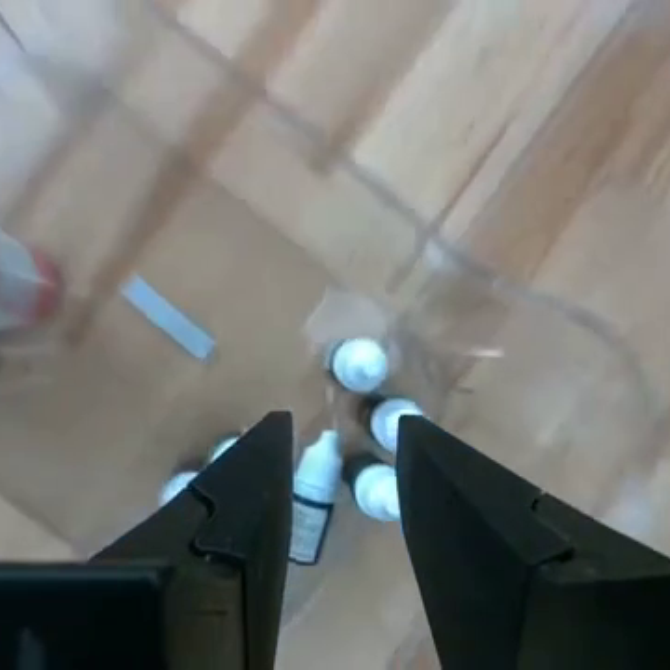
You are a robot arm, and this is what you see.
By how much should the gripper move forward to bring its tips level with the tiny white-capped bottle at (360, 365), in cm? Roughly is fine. 9 cm
